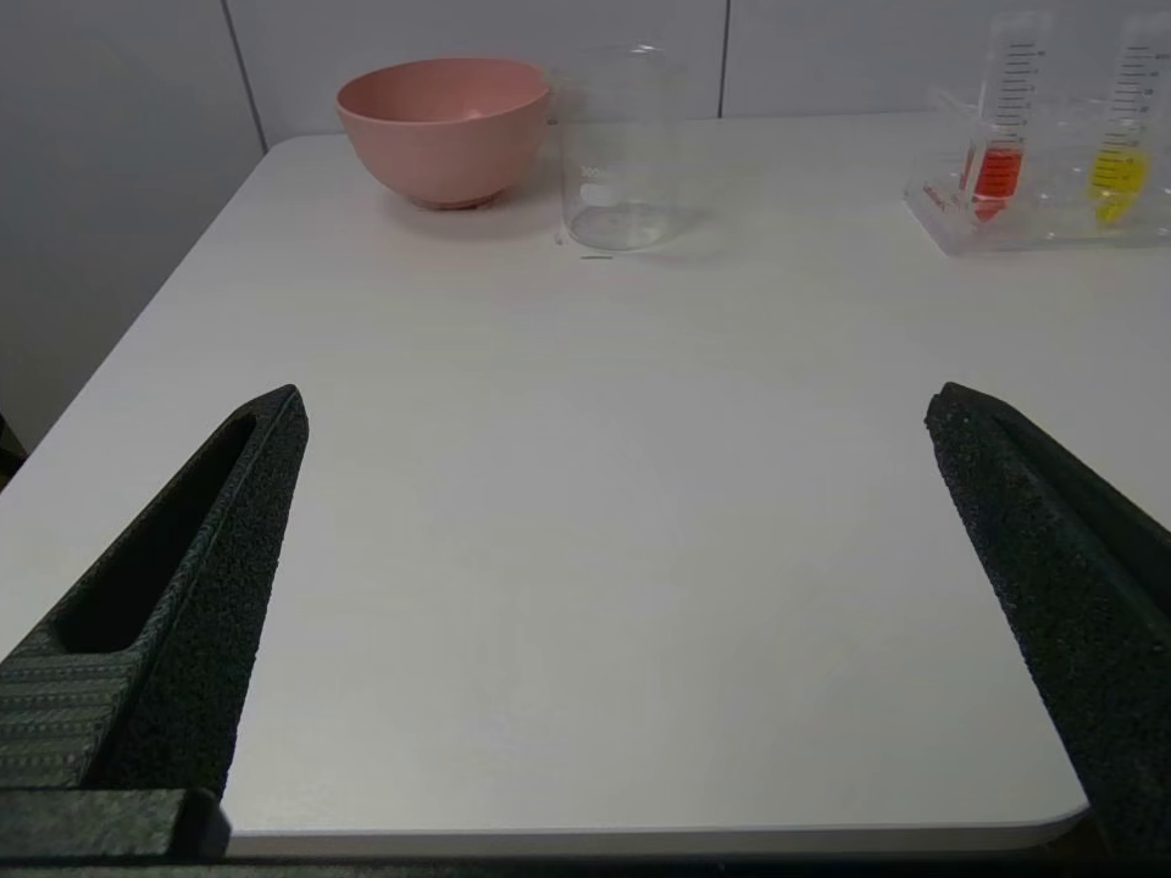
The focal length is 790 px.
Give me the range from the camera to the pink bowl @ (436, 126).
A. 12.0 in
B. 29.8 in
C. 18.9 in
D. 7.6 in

C.

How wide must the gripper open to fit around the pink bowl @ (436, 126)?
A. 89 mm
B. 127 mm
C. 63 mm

B.

